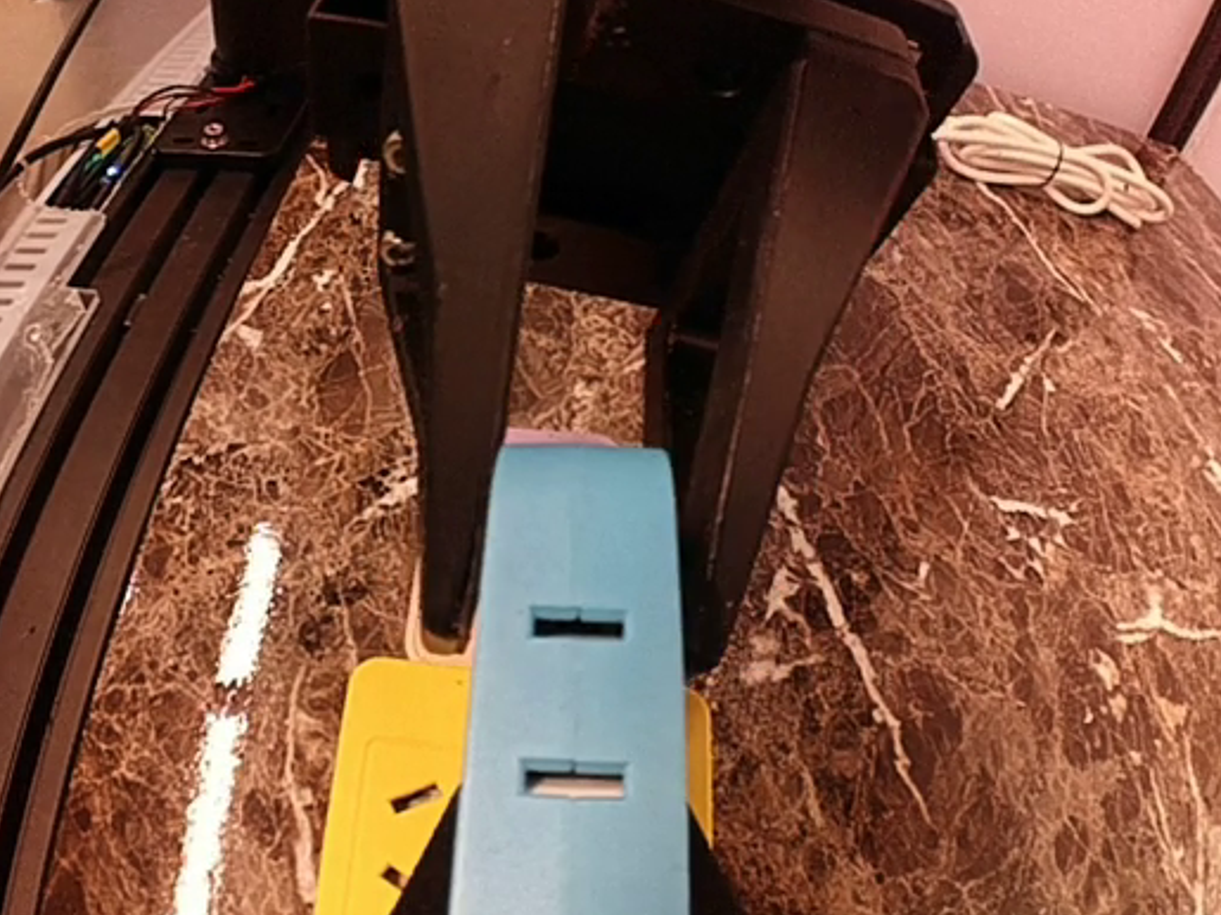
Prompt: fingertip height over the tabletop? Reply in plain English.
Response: The tips are 11.2 cm up.

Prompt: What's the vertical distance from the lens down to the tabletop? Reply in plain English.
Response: It's 21.6 cm up.

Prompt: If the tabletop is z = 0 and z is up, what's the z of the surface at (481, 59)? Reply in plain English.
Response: Its height is 17.6 cm.

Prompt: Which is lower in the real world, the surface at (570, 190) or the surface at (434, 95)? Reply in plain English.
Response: It's the surface at (570, 190).

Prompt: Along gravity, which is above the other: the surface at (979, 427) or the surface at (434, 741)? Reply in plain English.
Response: The surface at (434, 741) is higher.

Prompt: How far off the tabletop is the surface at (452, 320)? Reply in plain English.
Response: Its height is 16.0 cm.

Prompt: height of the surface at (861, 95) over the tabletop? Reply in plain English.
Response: Its height is 17.7 cm.

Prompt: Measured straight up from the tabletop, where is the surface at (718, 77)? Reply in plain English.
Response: It's 17.0 cm up.

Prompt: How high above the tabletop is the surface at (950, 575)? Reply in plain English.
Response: It's 0.0 cm up.

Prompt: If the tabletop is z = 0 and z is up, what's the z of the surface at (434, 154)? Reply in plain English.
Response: It's 17.0 cm up.

